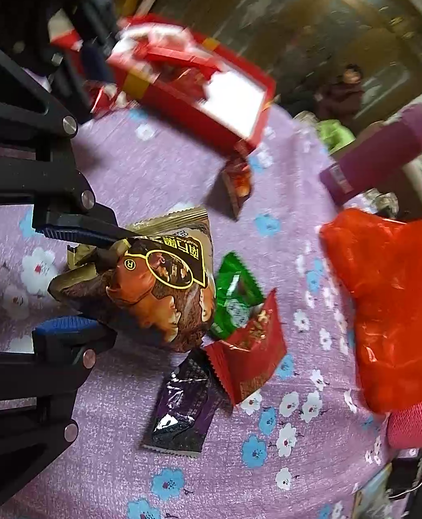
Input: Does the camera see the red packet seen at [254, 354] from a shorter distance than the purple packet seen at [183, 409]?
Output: no
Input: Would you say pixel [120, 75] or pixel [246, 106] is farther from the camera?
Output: pixel [246, 106]
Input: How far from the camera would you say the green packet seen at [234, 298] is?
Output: 15.7 cm
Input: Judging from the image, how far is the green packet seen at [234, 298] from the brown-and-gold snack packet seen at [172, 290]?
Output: 6.4 cm
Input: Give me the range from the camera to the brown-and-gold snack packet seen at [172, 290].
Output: 10.2 cm
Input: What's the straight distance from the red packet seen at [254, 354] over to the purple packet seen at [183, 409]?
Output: 5.1 cm
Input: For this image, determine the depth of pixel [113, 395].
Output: 11.2 cm
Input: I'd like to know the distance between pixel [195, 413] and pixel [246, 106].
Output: 36.7 cm
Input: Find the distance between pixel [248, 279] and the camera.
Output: 16.8 cm
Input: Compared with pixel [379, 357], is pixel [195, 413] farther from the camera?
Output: no
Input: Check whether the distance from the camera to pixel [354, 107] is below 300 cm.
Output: yes
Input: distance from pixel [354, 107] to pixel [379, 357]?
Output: 245.9 cm
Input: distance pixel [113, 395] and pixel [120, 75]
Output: 26.5 cm
